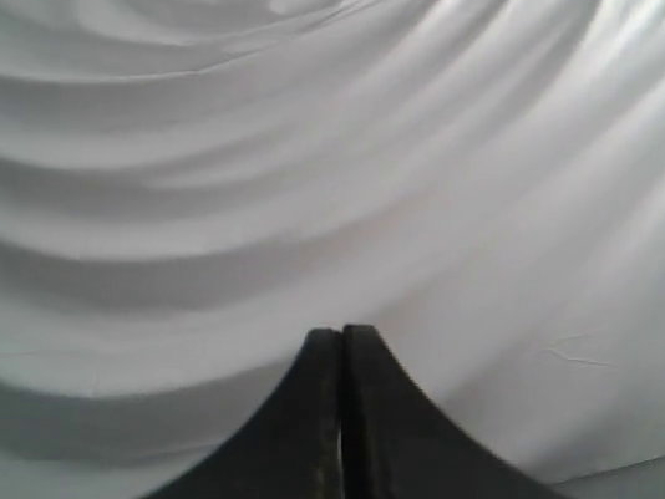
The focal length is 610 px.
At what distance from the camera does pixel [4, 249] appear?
1328 millimetres, roughly.
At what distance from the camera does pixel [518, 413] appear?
1222 millimetres, roughly.
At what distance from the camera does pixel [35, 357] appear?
1330 millimetres, roughly.
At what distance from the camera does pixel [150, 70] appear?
1311 millimetres, roughly.
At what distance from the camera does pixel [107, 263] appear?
1312 millimetres, roughly.
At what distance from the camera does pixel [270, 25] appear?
1316 millimetres, roughly.
